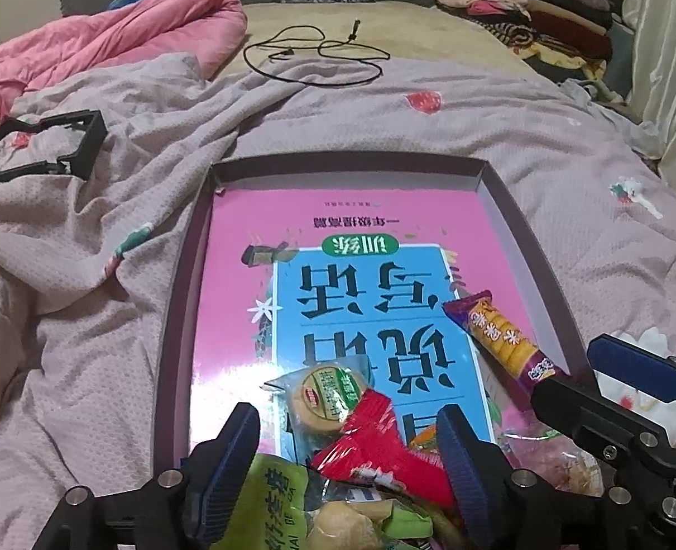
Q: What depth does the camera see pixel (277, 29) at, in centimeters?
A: 76.4 centimeters
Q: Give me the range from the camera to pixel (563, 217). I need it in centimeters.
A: 27.2 centimeters
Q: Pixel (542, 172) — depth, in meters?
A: 0.315 meters
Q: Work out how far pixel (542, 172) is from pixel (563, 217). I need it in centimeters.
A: 7.1 centimeters
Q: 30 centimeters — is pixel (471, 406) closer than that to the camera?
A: yes
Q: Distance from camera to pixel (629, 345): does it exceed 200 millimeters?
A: no
